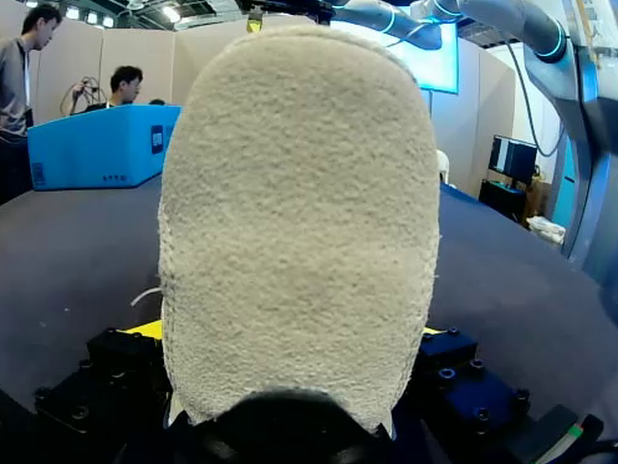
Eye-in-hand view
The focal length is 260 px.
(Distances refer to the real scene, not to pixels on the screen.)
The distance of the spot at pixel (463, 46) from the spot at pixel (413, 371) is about 278.6 cm.
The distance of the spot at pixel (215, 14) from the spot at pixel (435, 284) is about 543.4 cm.
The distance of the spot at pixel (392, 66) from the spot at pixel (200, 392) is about 8.2 cm.
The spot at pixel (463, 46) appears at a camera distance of 168.5 cm.
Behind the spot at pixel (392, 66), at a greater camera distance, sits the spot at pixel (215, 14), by 333.4 cm.
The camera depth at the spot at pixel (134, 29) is 152.6 cm.
